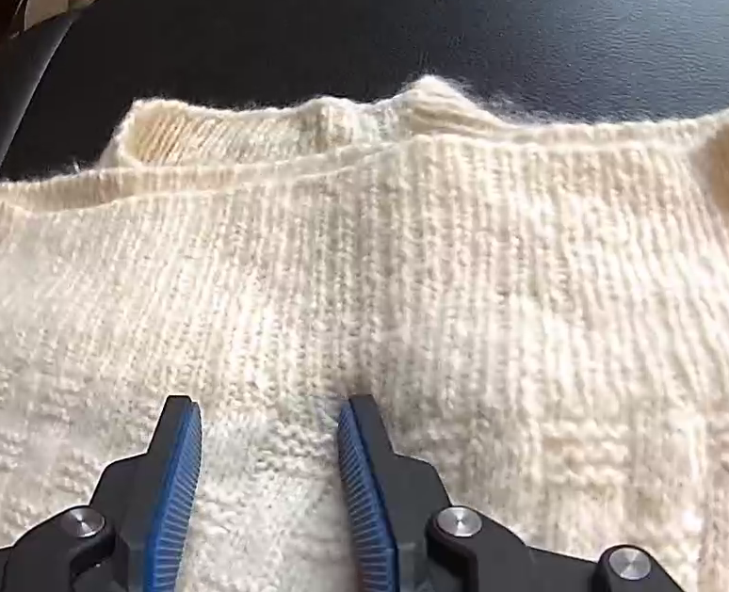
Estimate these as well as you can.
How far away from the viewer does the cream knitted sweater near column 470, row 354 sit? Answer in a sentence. From the viewpoint of this photo, the cream knitted sweater near column 470, row 354 is 11.8 cm away.
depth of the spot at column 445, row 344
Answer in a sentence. In camera coordinates, the spot at column 445, row 344 has a depth of 12.1 cm.
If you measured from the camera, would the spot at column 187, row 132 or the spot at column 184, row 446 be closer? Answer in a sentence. Of the spot at column 187, row 132 and the spot at column 184, row 446, the lower depth value goes to the spot at column 184, row 446.
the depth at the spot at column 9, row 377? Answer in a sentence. Judging by eye, the spot at column 9, row 377 is 15.6 cm from the camera.
